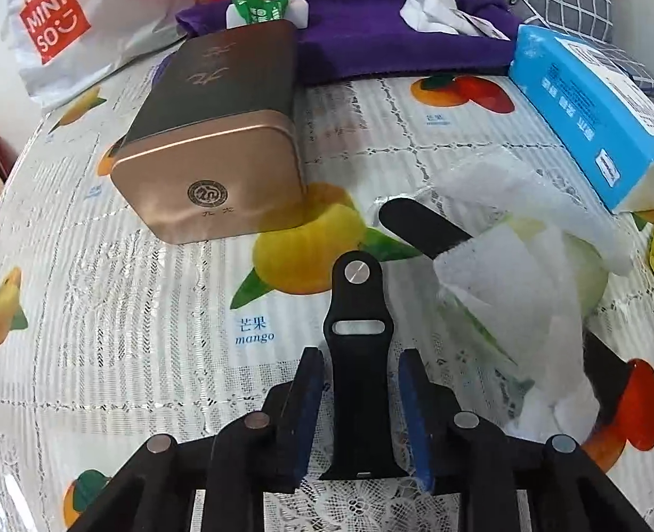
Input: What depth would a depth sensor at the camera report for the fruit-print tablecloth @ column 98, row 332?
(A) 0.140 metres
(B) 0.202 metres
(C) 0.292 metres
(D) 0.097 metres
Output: A
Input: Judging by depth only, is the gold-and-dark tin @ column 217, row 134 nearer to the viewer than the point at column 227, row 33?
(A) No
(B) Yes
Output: B
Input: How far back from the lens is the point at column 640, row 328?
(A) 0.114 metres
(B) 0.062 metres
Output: A
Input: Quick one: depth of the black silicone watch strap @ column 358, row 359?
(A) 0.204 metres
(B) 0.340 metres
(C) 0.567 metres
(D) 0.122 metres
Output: D
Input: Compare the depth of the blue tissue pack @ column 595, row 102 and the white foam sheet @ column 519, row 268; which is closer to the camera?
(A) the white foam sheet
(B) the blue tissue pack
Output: A
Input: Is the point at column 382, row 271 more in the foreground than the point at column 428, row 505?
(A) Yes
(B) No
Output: B
